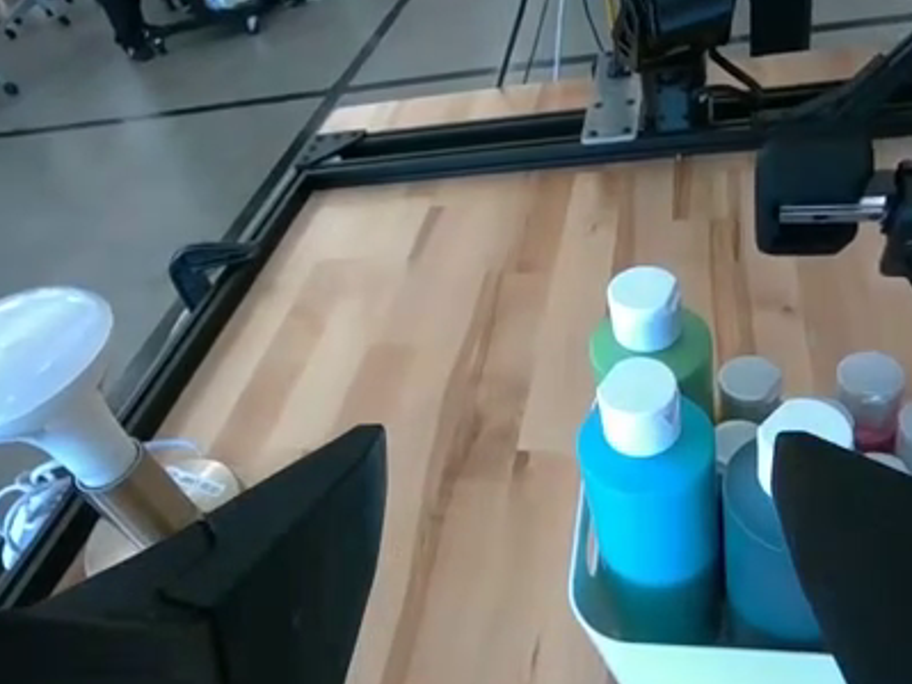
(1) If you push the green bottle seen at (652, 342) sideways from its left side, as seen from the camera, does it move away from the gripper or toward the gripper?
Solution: away from the gripper
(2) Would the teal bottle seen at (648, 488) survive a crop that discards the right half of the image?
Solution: no
